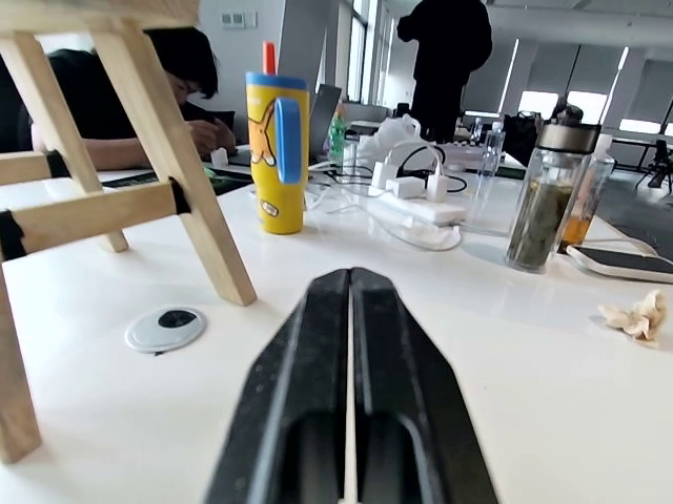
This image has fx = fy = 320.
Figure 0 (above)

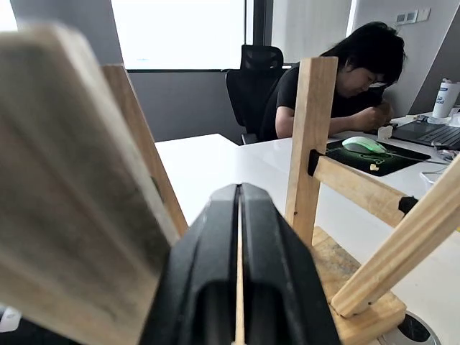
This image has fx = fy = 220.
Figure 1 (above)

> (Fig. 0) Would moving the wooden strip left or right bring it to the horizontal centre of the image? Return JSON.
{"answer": "right"}
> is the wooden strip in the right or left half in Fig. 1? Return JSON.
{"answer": "right"}
